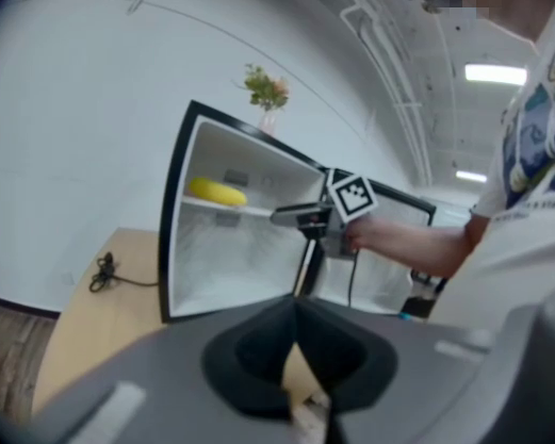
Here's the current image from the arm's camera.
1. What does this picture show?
A person holds a gripper device with a black-and-white square marker near an open, dark-edged cabinet or small fridge that has a yellow object inside.
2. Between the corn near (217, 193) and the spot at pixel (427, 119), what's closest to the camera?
the corn near (217, 193)
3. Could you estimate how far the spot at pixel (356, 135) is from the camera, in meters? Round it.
1.66 m
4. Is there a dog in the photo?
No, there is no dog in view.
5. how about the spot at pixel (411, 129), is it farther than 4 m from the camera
no
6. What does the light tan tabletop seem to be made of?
It seems to be made of wood or a wood-look material.
